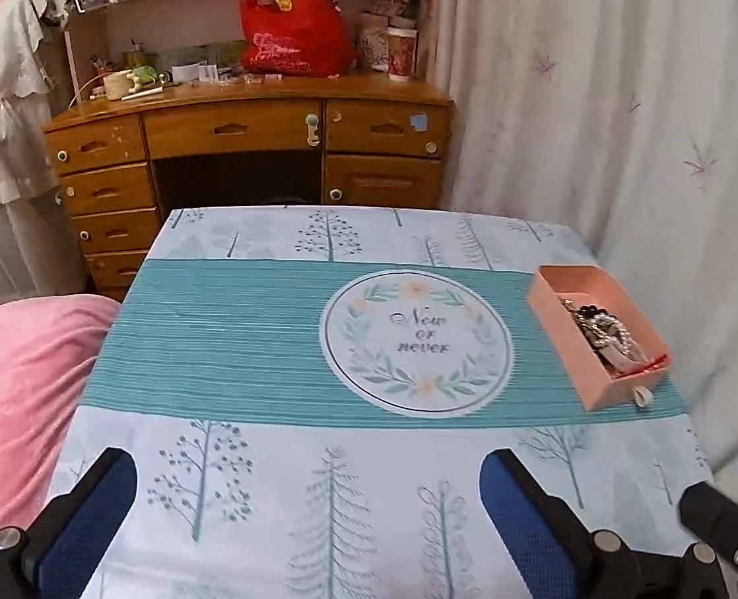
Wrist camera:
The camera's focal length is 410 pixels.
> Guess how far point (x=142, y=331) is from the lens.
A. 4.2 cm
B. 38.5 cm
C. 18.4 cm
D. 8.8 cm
B
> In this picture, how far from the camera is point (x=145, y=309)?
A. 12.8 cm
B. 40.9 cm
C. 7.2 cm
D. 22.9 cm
B
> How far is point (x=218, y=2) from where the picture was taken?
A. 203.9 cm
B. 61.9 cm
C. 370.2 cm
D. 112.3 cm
D
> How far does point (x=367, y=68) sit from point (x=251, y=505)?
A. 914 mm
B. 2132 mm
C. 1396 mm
C
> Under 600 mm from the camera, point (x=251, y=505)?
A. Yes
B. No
A
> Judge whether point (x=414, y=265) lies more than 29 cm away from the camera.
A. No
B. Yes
B
